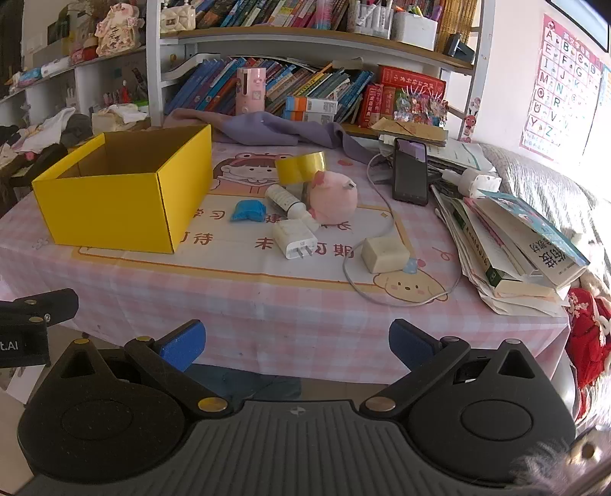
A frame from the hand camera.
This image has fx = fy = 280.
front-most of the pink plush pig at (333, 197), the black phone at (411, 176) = pink plush pig
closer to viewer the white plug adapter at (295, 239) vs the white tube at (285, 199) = white plug adapter
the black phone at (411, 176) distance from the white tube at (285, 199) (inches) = 11.1
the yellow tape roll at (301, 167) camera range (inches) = 17.1
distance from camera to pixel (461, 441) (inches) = 1.6
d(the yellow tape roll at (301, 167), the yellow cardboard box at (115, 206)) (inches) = 11.1
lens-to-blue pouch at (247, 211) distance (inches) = 16.3
